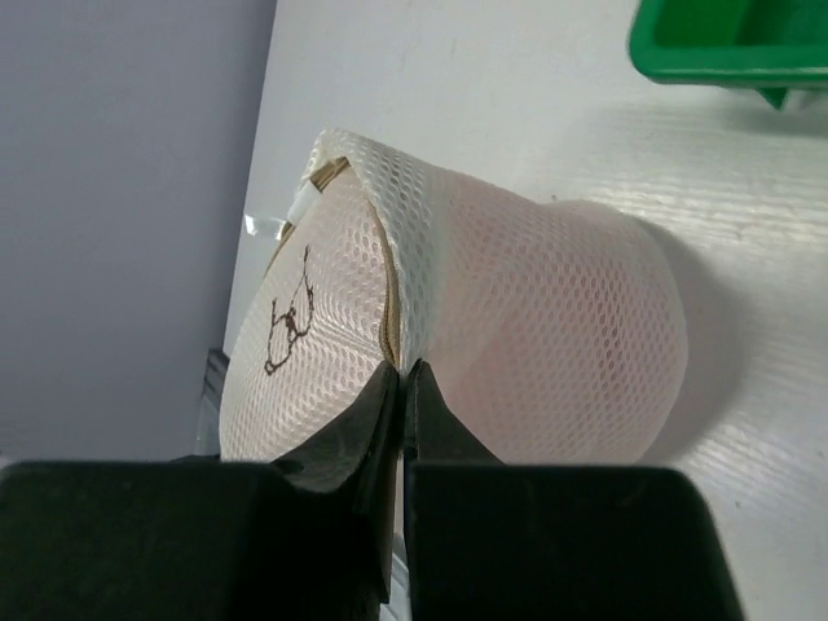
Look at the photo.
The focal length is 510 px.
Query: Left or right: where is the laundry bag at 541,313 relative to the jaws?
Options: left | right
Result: right
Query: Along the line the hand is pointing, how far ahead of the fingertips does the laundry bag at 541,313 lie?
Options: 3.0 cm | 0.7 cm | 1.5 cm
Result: 3.0 cm
